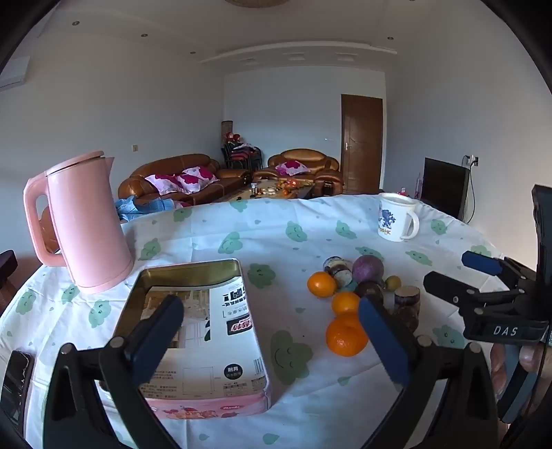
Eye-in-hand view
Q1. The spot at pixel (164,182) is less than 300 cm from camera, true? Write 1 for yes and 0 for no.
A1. 1

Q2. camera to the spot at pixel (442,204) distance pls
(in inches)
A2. Estimated at 49.9 in.

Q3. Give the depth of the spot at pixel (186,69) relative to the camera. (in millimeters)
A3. 2700 mm, roughly.

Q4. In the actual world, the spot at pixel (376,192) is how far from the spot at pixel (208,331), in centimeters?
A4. Somewhere around 451.9 cm.

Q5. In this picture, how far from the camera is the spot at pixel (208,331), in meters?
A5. I'd say 0.224 m.

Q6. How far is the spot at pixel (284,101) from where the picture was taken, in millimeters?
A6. Estimated at 3724 mm.

